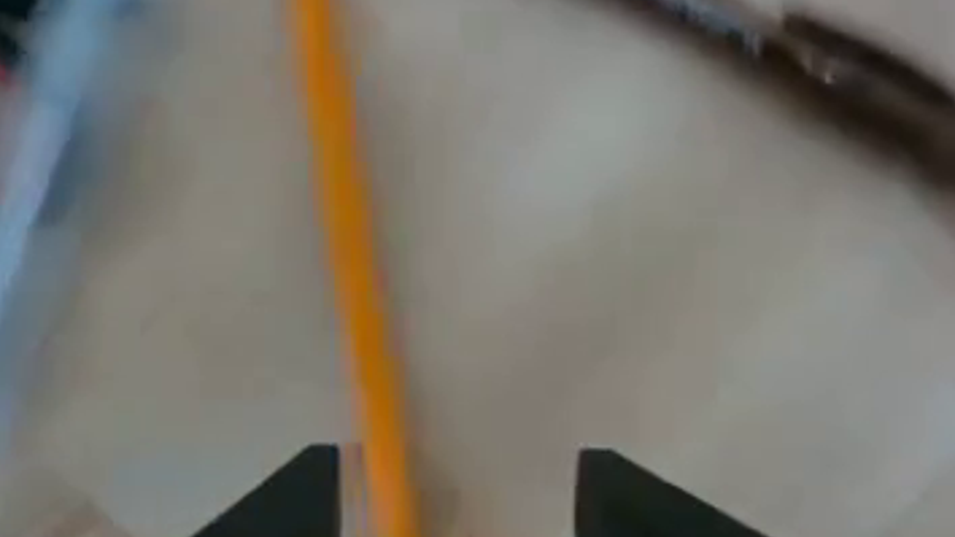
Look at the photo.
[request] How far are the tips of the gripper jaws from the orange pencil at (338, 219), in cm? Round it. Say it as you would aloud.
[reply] six centimetres
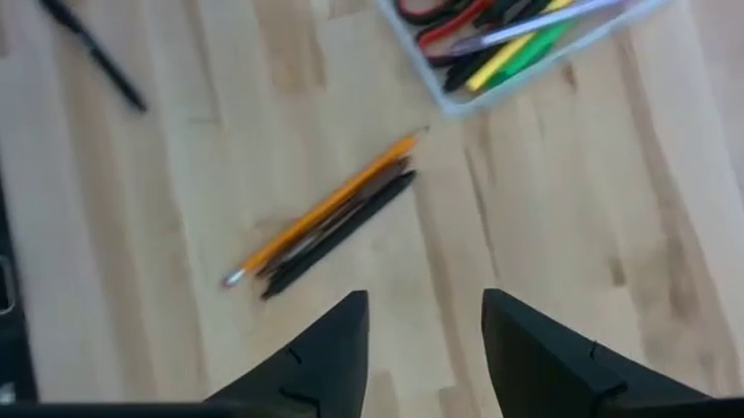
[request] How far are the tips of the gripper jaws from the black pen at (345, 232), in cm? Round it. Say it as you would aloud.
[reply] twenty-two centimetres
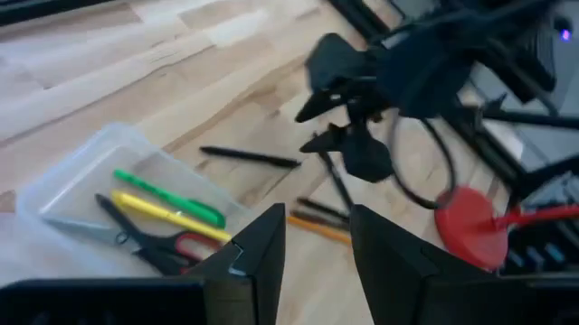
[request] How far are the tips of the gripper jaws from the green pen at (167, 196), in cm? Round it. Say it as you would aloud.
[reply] twenty-eight centimetres
